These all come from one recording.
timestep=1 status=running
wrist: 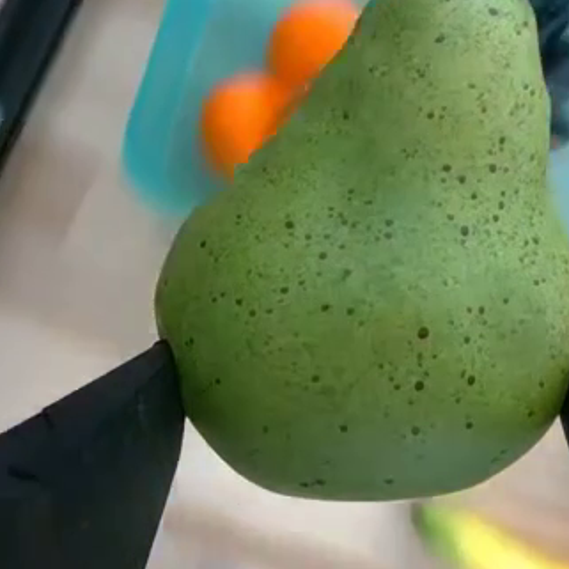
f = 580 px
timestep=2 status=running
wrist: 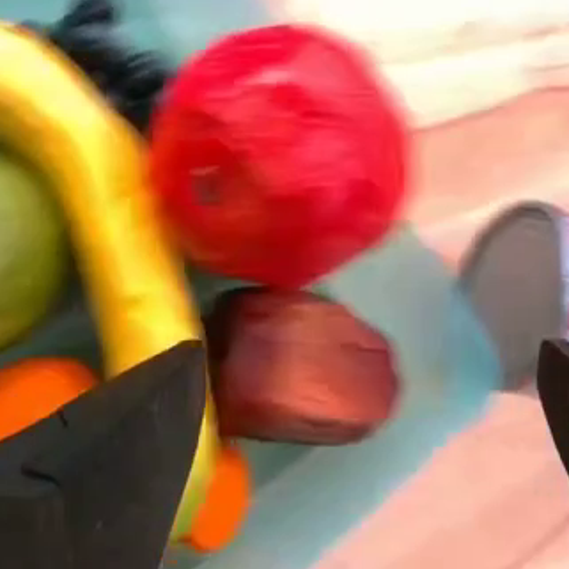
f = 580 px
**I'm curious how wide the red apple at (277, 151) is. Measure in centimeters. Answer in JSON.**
{"estimate_cm": 7.6}

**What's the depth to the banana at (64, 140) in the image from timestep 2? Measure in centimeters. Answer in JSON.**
{"estimate_cm": 17.3}

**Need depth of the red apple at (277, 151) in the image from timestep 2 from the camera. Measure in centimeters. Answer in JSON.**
{"estimate_cm": 15.3}

